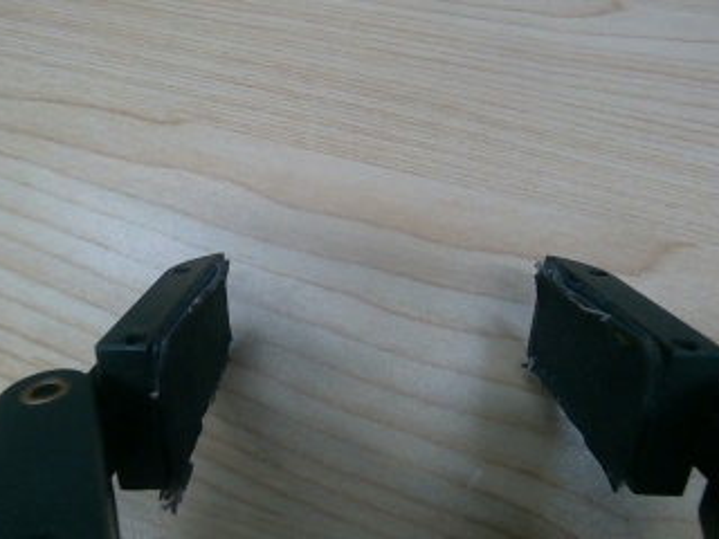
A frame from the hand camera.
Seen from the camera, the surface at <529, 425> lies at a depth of 100 mm.
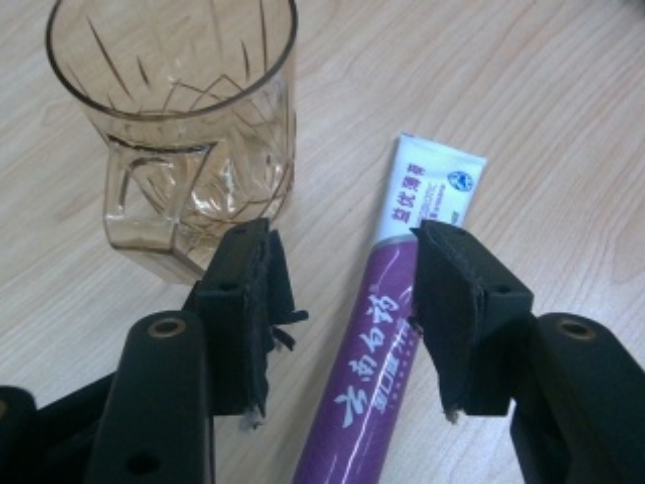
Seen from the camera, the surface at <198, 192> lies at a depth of 152 mm.
